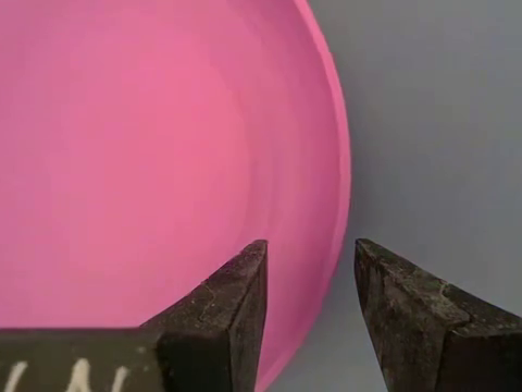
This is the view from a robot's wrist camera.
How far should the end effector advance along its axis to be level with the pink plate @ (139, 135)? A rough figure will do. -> 0.05 m
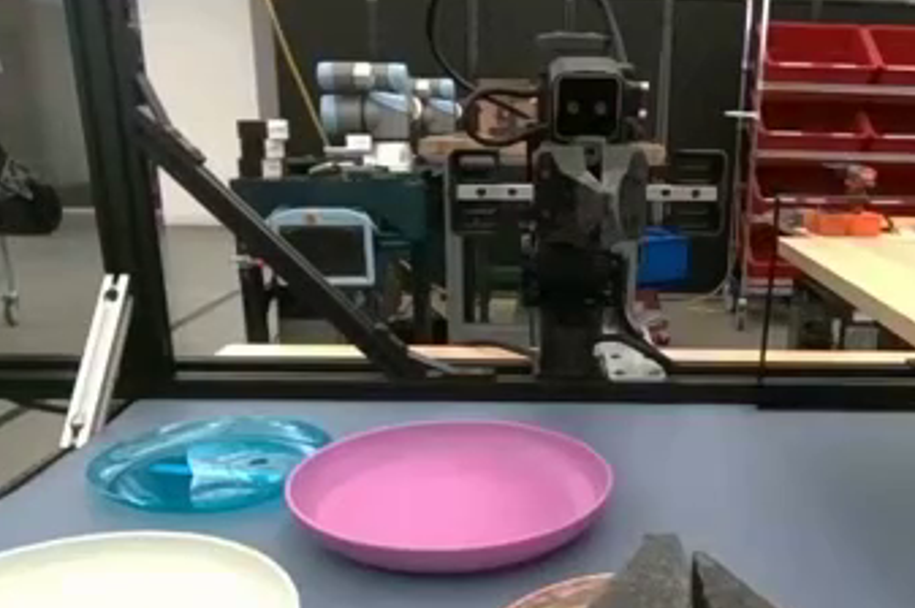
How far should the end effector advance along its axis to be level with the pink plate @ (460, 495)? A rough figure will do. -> 0.40 m
